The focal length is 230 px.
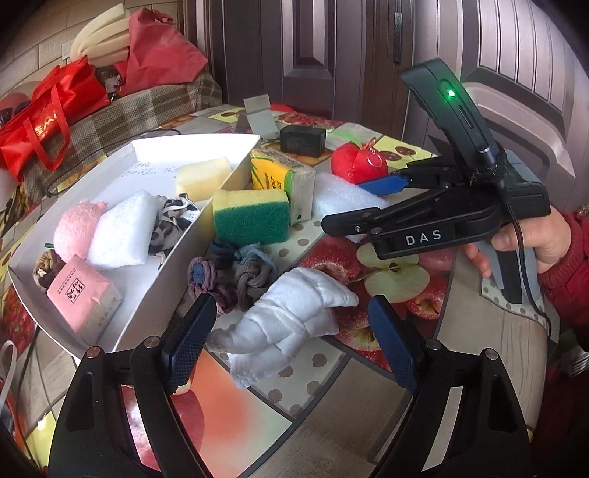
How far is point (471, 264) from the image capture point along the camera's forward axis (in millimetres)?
167

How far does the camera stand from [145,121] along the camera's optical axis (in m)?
0.511

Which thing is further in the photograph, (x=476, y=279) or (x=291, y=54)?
(x=291, y=54)

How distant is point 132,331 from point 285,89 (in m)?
0.875

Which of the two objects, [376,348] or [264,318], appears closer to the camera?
[264,318]

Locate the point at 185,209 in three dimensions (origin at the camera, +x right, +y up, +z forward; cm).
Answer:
(-8.2, 2.6, 16.2)

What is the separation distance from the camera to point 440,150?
0.508 m

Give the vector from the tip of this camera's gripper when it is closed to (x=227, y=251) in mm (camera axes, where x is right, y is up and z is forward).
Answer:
(-47, 28, 33)

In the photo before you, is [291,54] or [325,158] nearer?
[325,158]

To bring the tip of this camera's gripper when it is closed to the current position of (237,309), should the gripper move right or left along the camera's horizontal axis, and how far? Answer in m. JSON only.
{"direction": "left", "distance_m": 0.035}

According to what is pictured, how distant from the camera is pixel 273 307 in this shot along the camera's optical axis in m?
0.106

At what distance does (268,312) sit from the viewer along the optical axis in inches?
4.08

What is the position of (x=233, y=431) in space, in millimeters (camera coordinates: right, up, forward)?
(-31, -104, 89)

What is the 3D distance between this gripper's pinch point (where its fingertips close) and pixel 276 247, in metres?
0.064

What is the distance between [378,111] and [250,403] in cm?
58.4

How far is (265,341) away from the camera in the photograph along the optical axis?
0.098m

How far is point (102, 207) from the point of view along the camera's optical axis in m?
0.174

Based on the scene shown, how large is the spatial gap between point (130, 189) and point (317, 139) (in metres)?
0.275

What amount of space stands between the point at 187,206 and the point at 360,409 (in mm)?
182

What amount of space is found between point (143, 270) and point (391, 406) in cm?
20.9

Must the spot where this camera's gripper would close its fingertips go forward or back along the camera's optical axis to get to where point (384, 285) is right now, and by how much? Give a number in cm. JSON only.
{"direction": "forward", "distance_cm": 2.6}

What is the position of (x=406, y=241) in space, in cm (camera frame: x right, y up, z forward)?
(6.0, 0.0, 10.7)

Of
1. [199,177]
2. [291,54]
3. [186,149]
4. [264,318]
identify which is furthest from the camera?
[291,54]

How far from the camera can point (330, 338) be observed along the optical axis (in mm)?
131

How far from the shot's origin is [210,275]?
0.440ft

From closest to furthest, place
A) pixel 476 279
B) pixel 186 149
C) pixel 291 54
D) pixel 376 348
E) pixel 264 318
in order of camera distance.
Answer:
pixel 264 318 → pixel 376 348 → pixel 476 279 → pixel 186 149 → pixel 291 54

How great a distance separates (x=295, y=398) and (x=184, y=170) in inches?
9.69
